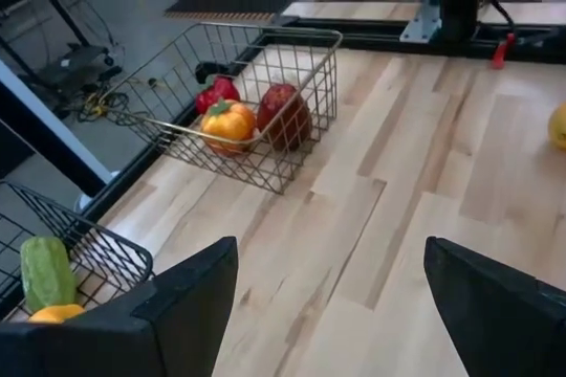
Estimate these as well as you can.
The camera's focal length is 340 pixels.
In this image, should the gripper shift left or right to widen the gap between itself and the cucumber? Right.
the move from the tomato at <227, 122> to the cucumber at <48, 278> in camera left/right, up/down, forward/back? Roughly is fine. Left 19 centimetres; down 19 centimetres; back 8 centimetres.
